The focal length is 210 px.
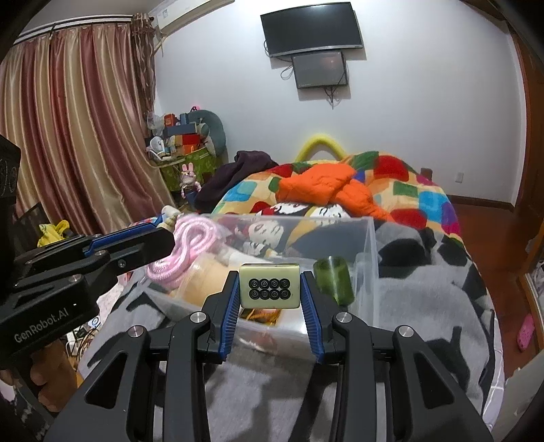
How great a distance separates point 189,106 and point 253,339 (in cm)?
221.5

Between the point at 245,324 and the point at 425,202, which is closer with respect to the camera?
the point at 245,324

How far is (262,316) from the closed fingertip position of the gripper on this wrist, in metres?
0.094

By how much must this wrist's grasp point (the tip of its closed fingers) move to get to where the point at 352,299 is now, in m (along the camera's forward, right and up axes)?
(0.070, 0.088, -0.041)

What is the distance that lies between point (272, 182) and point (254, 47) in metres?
1.364

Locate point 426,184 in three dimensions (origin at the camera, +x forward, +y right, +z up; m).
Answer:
(0.628, 0.608, 0.160)

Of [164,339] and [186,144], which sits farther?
[186,144]

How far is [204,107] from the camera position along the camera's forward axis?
68.75 inches

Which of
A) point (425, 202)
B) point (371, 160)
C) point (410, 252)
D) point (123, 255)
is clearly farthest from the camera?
point (371, 160)

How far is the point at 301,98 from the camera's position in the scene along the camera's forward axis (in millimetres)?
1458

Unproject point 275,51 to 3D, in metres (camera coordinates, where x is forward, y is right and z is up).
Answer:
(1.224, 0.060, 1.363)

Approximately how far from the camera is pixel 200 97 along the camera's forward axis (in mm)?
1697

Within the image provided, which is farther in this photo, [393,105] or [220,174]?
[393,105]

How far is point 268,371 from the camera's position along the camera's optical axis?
17.9 centimetres

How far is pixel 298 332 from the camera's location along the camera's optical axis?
0.479 feet

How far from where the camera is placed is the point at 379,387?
13.5 cm

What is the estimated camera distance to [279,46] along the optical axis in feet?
3.891

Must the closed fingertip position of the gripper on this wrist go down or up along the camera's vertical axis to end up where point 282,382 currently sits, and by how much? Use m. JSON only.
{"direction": "down", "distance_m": 0.119}

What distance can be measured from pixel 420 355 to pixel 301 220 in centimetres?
22.6

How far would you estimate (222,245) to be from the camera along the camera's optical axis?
0.274m

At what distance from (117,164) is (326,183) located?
1.789 meters

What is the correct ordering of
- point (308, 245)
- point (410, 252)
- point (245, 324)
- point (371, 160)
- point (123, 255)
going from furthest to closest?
point (371, 160), point (410, 252), point (308, 245), point (245, 324), point (123, 255)

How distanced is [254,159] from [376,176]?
56.7 centimetres

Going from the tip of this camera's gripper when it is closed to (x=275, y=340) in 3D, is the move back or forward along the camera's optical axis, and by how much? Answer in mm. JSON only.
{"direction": "forward", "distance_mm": 37}

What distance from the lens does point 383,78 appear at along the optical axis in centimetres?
111.6

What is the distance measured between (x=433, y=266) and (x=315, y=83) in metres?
1.537

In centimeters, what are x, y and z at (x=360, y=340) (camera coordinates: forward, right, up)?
(6.2, 3.3, -4.1)
